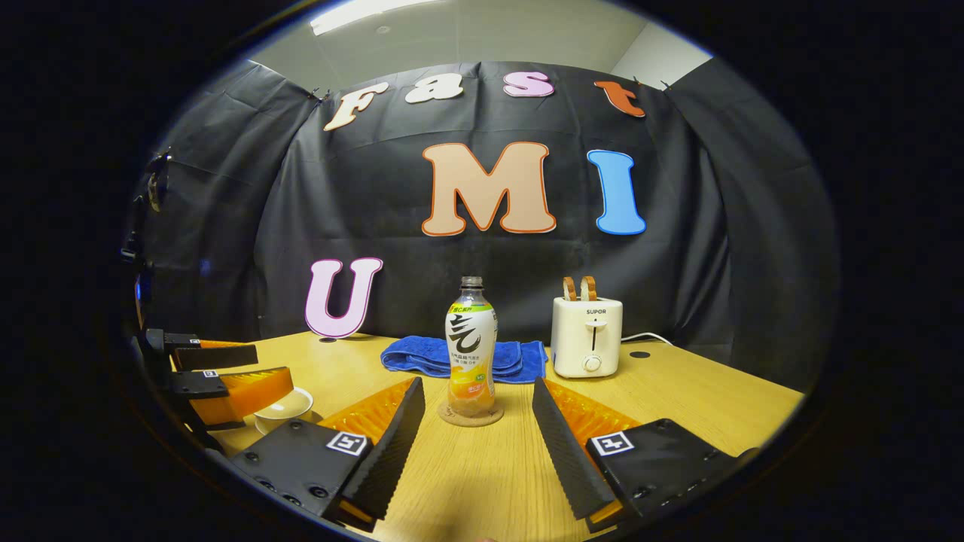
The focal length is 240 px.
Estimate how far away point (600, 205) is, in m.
0.612
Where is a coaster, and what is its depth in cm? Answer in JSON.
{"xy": [471, 416], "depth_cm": 28.2}
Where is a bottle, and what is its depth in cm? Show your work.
Location: (471, 350)
Edges: (447, 346), (495, 346)
Size in the image = 495 - 447 = 48 px
Actual size ≈ 5.7 cm
Distance = focal length · actual size / size in the image = 240 · 5.7 / 48 = 28.5 cm
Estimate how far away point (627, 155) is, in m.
0.588
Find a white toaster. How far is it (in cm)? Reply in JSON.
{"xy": [587, 335], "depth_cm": 39.2}
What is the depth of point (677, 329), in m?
0.592
